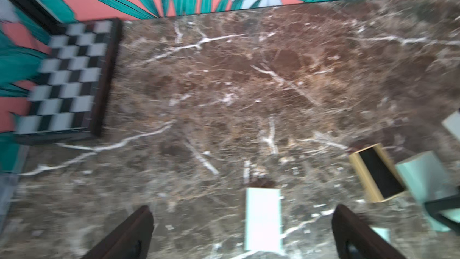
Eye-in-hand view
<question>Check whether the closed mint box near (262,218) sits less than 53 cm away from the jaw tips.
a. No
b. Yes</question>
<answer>b</answer>
